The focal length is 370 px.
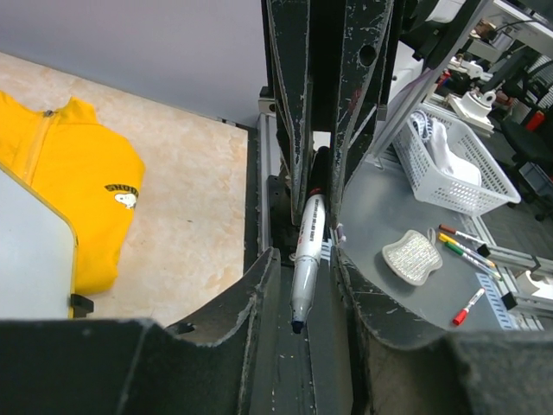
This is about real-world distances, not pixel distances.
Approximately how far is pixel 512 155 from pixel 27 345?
4333 millimetres

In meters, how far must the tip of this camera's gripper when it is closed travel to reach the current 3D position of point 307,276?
0.012

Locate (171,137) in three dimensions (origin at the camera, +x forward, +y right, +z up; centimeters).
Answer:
(68.6, -18.7, 12.5)

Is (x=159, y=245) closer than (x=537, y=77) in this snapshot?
Yes

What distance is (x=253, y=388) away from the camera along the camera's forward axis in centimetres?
8.1

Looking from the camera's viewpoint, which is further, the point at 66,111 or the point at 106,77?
the point at 106,77

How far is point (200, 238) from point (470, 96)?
1235 millimetres

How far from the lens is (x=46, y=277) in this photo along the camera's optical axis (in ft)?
1.264

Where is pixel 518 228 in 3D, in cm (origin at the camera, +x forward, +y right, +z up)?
(289.9, 198.8, -17.4)

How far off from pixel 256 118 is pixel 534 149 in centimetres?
330.8

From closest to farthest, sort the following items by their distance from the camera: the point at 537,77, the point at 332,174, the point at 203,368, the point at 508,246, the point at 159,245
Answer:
the point at 203,368 → the point at 332,174 → the point at 159,245 → the point at 508,246 → the point at 537,77

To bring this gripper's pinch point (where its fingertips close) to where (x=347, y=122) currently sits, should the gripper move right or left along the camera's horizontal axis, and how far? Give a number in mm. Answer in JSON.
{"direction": "right", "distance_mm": 21}

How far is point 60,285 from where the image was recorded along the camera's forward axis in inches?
15.72

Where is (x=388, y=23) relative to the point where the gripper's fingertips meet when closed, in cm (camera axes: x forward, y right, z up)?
(2.4, 4.2, 10.6)

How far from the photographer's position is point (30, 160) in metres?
0.466

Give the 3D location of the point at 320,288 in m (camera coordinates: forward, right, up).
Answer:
(0.563, 0.067, -0.123)

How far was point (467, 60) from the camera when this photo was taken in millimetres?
1271

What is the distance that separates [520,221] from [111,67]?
3311 mm

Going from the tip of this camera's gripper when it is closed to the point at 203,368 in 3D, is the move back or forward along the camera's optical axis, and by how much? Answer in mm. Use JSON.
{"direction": "back", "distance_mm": 100}

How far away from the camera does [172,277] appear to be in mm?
495

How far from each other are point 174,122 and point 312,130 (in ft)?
1.953

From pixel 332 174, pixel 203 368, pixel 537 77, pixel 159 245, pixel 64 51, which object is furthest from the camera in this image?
pixel 537 77

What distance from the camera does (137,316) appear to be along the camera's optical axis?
0.442 m

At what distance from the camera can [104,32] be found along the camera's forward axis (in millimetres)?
717

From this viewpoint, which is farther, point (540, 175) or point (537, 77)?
point (537, 77)

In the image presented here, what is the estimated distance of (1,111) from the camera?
480mm

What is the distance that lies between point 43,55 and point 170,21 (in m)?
0.259
